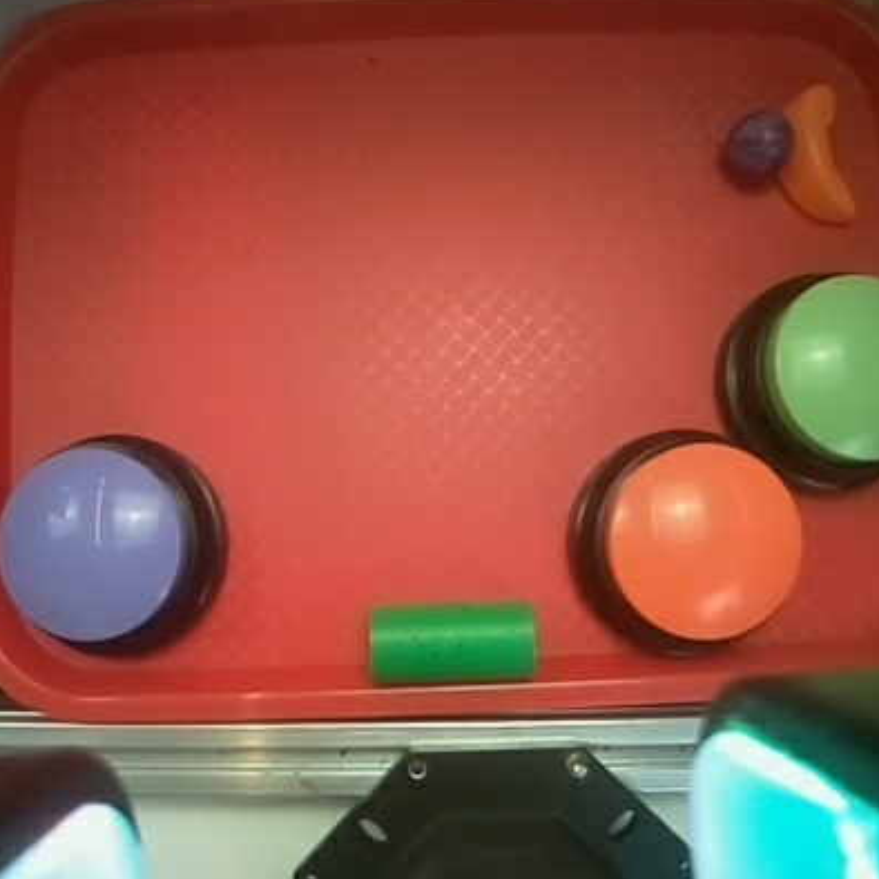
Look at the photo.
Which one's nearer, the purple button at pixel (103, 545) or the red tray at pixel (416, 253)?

The purple button

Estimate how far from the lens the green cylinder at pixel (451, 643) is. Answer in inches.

Approximately 10.6in

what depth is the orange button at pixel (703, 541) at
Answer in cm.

Approximately 26.2cm

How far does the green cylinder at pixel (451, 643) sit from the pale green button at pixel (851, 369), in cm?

Approximately 17.9cm

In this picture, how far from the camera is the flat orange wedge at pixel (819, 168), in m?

Approximately 0.293m

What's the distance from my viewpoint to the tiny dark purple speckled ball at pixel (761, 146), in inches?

Approximately 11.3in

